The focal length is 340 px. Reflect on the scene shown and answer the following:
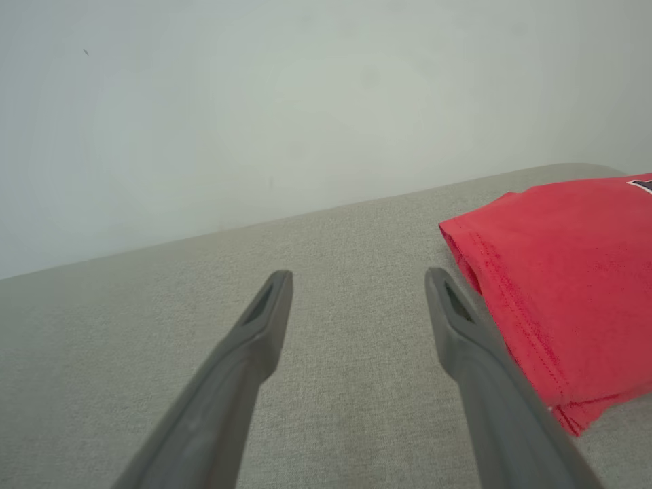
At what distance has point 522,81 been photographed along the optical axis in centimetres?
49.3

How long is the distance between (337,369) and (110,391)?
17.8 cm

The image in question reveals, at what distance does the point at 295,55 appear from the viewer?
1.661 ft

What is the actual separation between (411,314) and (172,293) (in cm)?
24.8

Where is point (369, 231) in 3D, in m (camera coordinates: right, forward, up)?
(0.048, 0.368, 0.014)

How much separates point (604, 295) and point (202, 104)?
22.46 inches

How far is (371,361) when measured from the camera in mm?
221

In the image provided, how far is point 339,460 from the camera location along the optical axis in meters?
0.177

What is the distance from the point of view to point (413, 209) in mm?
392

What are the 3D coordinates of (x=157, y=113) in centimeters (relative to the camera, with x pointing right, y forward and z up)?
(-25.9, 56.3, 20.2)

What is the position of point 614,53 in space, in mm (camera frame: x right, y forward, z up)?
(433, 456, 293)

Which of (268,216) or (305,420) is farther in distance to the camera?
(268,216)

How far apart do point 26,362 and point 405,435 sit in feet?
1.138

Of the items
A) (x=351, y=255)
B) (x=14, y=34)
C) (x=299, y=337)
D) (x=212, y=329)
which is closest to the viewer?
(x=299, y=337)

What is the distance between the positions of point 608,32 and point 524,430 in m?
0.643

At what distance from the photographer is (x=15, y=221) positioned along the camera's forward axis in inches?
26.54

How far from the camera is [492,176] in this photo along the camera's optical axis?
431mm

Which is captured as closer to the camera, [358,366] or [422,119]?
[358,366]

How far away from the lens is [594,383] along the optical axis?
0.483ft

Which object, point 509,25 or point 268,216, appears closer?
point 509,25

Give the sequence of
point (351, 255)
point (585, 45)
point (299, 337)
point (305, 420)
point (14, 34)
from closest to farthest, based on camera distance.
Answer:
point (305, 420)
point (299, 337)
point (351, 255)
point (585, 45)
point (14, 34)

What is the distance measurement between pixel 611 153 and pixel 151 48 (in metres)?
0.753

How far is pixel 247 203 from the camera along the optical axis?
634 mm
